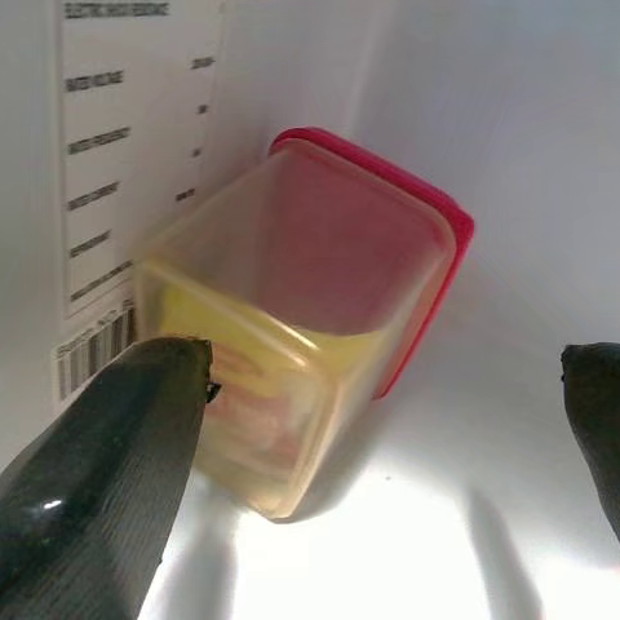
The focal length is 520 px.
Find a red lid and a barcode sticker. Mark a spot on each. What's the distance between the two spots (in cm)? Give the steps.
Red lid: at (373, 162), depth ≈ 17.0 cm
Barcode sticker: at (87, 354), depth ≈ 11.4 cm
Difference across the image ≈ 8.8 cm
Depth difference = 17.0 - 11.4 = 5.6 cm
Total distance = √(difference across the image² + depth difference²) = √(8.8² + 5.6²) = 10.4 cm
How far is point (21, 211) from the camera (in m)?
0.082
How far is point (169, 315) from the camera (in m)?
0.117
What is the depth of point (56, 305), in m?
0.099
